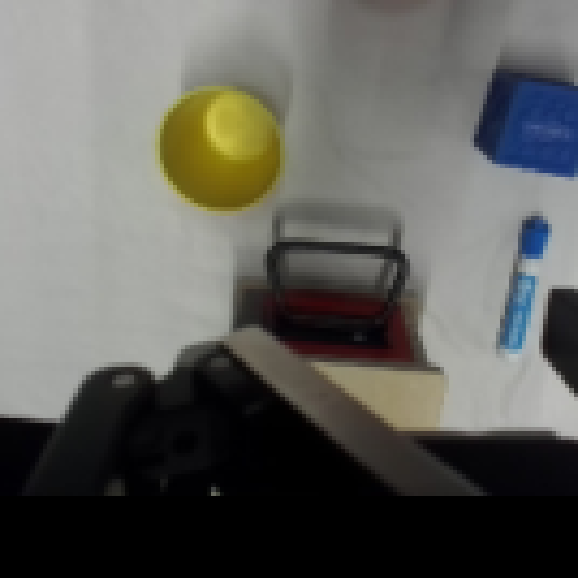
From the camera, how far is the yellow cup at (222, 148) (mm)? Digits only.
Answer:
387
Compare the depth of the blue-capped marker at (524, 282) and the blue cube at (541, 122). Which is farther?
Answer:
blue-capped marker
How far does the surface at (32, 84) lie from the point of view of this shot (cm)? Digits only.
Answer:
37.9
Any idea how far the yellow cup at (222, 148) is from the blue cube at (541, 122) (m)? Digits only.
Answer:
0.221
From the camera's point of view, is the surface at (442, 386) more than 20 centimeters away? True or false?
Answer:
True
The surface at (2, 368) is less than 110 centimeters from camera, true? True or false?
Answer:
True
